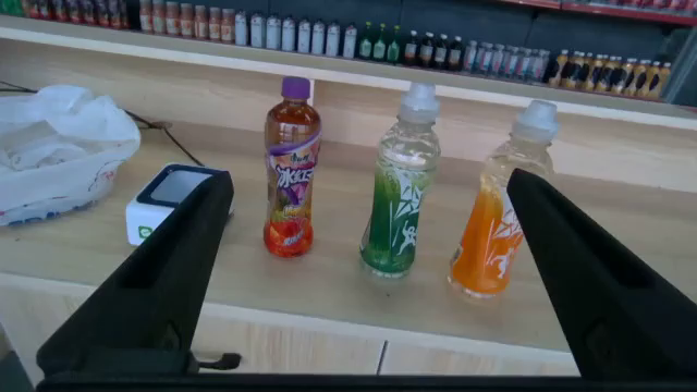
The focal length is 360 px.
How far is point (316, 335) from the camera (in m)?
0.37
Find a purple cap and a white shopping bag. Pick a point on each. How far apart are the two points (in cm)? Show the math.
Purple cap: at (295, 88), depth ≈ 33.3 cm
White shopping bag: at (54, 147), depth ≈ 55.9 cm
Gap in the image plane ≈ 41.4 cm
Depth gap = 55.9 - 33.3 = 22.6 cm
Straight-line distance = √(gap in the image plane² + depth gap²) = √(41.4² + 22.6²) = 47.2 cm
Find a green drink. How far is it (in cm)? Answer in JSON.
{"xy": [399, 183], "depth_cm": 34.6}
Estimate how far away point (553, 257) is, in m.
0.10
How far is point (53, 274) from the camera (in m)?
0.39
